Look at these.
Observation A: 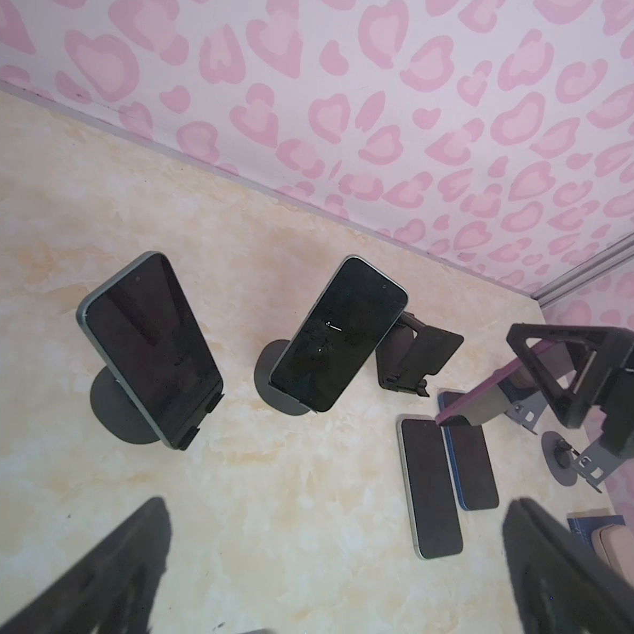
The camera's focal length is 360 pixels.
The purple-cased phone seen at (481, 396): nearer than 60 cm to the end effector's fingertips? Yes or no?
yes

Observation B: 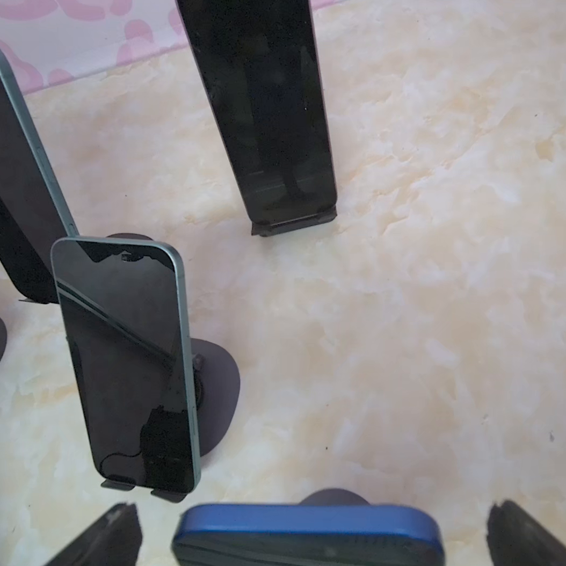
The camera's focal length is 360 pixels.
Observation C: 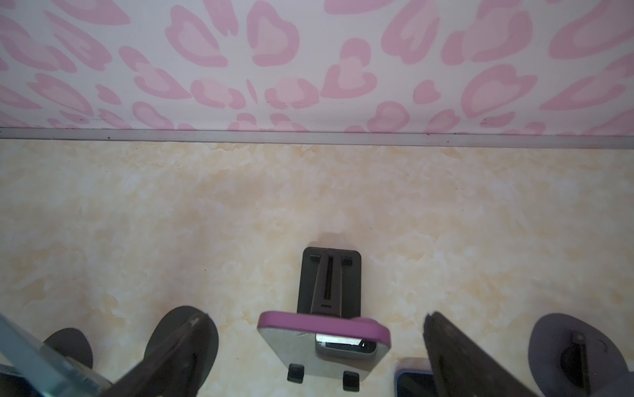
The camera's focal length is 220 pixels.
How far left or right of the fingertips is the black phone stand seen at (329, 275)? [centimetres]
right by 1.7 cm

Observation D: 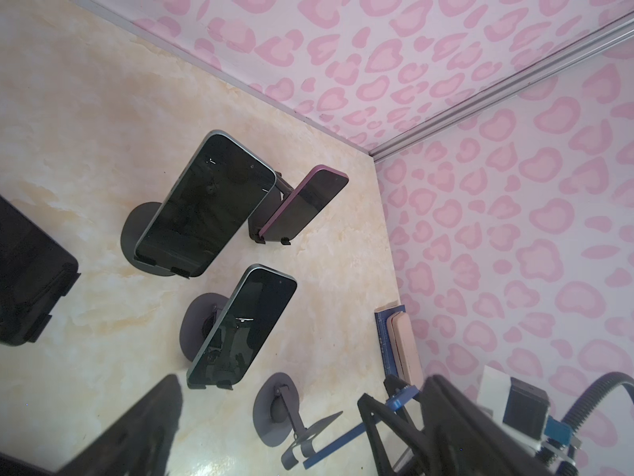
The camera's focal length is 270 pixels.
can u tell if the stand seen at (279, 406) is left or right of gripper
left

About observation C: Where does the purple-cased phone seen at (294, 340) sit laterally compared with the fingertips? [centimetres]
left by 1.0 cm

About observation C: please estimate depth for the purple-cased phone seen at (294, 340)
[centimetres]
about 12.3 cm

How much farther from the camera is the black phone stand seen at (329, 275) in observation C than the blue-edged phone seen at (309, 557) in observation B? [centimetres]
13.1 cm

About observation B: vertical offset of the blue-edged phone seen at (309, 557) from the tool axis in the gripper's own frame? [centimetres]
down by 0.4 cm

